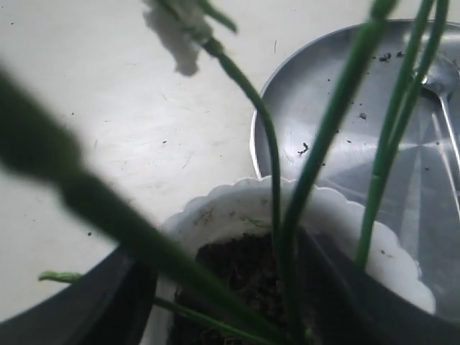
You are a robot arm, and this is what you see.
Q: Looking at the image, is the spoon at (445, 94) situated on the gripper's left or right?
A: right
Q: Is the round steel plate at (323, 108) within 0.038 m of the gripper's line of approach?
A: no
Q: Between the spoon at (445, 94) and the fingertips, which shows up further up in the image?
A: the spoon at (445, 94)
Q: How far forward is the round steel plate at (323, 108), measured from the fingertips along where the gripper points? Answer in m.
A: ~0.194 m
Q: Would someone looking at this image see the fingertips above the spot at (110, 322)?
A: yes
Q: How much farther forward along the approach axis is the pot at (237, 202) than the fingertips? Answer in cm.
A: ~6.0 cm
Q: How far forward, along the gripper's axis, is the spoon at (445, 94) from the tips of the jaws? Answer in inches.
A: ~7.3 in
